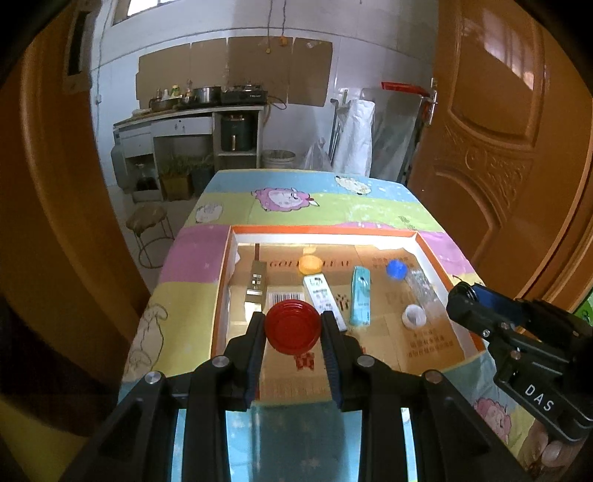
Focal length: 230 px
Tell me the distance between the camera and the spot at pixel (258, 234). No need to be exact.
=> It's 32 centimetres away.
need distance the spot at pixel (464, 197) to the spot at pixel (337, 131)
No need to be exact.
=> Straight line: 131 centimetres.
Pick the nearer of the spot at pixel (155, 190) and the spot at pixel (377, 284).
=> That's the spot at pixel (377, 284).
What depth would a depth sensor at the camera report for the spot at pixel (474, 254)? No need to be exact.
=> About 58 centimetres from the camera.
I'd like the distance from the camera to the spot at pixel (337, 131). No need to be exact.
=> Looks like 162 centimetres.
Can you tell me whether the spot at pixel (464, 197) or the spot at pixel (362, 92) is closer to the camera?
=> The spot at pixel (464, 197) is nearer.
